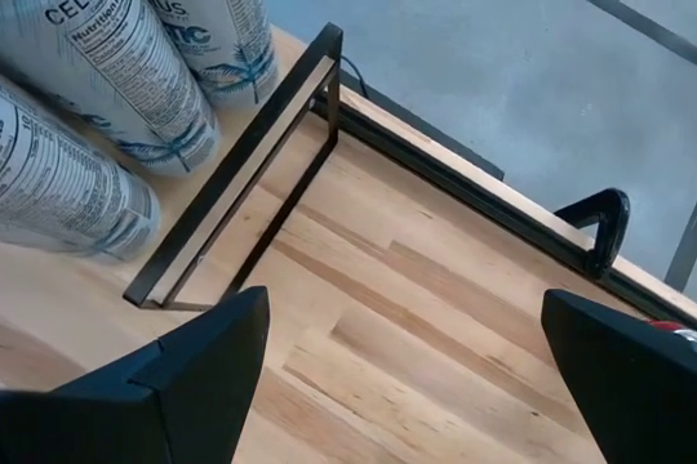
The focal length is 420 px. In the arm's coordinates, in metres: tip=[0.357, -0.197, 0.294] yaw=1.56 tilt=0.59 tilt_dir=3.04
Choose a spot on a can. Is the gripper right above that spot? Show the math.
Can: at (87, 50)
Spot straight below the gripper: (371, 321)
Offset right in the image ≈ -0.111 m
Offset up in the image ≈ 0.087 m
Image right, in the arm's axes = (cos(yaw), sin(yaw)) = (cos(1.56), sin(1.56)) = (0.011, 1.000)
Image up, in the arm's axes = (-sin(yaw), cos(yaw)) = (-1.000, 0.011)
Move = offset right × image right + offset up × image up = -0.111 × (0.011, 1.000) + 0.087 × (-1.000, 0.011) = (-0.088, -0.110) m
Target = tip + move = (0.357, -0.197) + (-0.088, -0.110) = (0.269, -0.307) m
Distance to move = √((-0.088)² + (-0.110)²) = 0.141 m
Lined up (within 0.02 m)? 0.141 ≥ 0.02, so no
